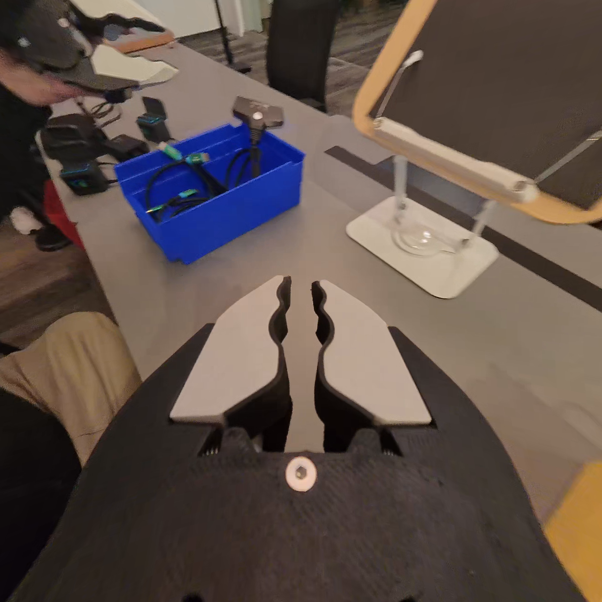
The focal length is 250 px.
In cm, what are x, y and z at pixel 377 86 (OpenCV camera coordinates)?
(11.0, -30.7, 36.1)

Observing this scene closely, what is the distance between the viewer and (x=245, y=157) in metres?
0.58

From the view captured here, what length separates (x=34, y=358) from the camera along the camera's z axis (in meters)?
0.37

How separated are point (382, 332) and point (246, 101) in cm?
57.8

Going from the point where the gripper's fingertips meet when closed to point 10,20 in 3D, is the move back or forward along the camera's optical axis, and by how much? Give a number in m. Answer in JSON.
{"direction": "forward", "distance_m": 0.060}

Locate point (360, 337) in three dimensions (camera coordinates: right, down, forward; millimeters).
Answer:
(21, 13, 88)

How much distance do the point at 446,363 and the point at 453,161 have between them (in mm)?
248

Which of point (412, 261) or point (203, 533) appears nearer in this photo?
point (203, 533)

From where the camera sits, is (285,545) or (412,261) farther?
(412,261)

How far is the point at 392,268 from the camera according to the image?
43.0cm

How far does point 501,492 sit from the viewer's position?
51mm

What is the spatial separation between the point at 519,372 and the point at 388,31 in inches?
207.17

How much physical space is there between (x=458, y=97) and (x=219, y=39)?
5.23m

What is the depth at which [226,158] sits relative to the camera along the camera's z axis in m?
0.56

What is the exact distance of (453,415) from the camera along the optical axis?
6.4cm

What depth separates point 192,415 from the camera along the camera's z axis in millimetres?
63

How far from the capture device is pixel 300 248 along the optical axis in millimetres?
466

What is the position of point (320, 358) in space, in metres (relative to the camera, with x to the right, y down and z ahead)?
(0.006, 0.018, 0.080)

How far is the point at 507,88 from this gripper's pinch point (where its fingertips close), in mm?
340

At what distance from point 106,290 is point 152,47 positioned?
1587 mm

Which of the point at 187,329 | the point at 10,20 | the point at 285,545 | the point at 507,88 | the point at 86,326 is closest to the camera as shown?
the point at 285,545

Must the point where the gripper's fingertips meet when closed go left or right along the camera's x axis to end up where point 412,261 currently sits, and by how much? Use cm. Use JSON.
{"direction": "right", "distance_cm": 19.2}

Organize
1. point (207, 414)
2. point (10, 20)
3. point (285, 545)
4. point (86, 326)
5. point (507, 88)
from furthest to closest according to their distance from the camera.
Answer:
point (86, 326) > point (507, 88) > point (10, 20) > point (207, 414) > point (285, 545)

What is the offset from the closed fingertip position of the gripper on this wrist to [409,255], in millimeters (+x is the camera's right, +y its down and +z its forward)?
(189, -69, 297)

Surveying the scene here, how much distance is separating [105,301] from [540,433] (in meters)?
1.61

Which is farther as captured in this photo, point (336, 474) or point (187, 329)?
point (187, 329)

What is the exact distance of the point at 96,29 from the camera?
10.81 inches
